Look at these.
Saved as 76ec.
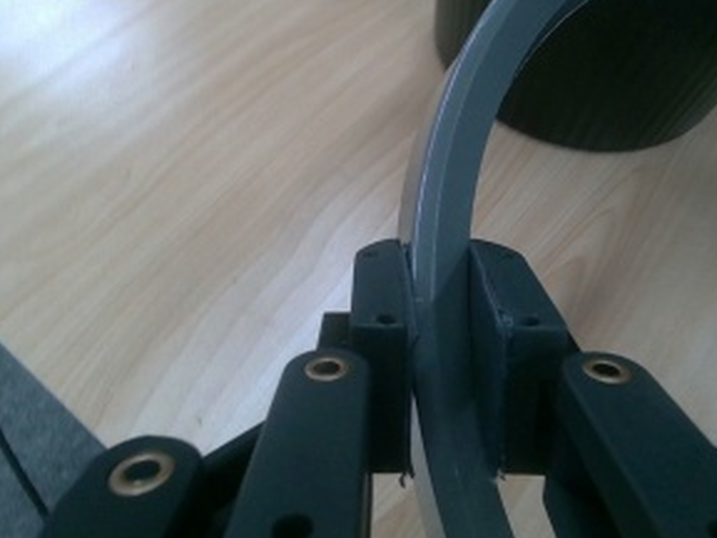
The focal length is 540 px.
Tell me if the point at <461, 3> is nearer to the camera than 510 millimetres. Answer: yes
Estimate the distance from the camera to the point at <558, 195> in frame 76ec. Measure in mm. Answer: 308 millimetres
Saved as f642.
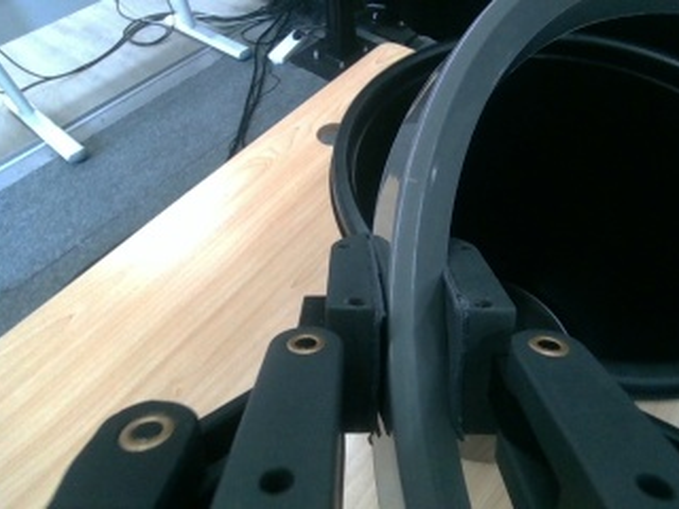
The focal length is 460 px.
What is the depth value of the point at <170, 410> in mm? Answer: 62 millimetres
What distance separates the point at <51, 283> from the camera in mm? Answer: 1291 millimetres
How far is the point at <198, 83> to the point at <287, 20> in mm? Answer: 530 millimetres
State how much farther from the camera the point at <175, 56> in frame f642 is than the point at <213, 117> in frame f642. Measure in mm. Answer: 254 millimetres
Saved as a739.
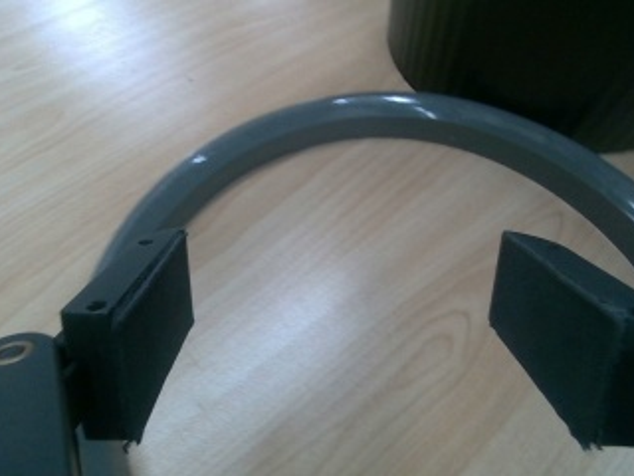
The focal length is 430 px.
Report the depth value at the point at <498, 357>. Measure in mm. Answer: 176 millimetres
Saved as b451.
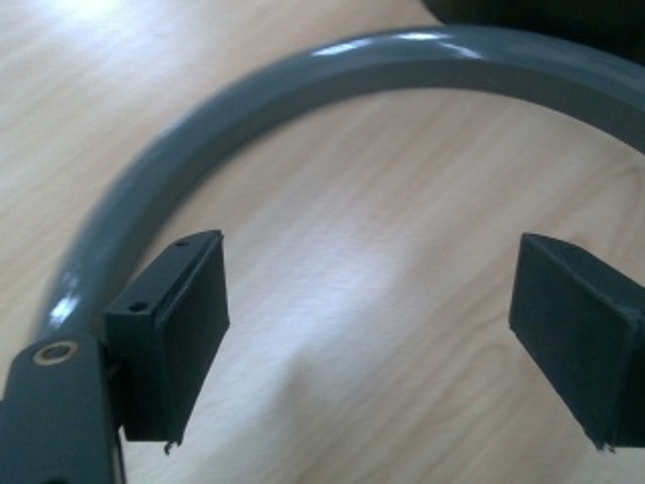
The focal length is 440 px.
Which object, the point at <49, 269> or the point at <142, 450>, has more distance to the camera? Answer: the point at <49, 269>
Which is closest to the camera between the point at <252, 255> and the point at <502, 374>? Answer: the point at <502, 374>
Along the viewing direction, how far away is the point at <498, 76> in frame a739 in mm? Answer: 213 millimetres
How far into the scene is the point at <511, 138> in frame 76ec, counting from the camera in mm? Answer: 325 millimetres
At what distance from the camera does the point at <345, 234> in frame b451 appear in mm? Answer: 163 millimetres
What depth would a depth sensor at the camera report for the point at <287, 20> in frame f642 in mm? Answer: 2012 millimetres
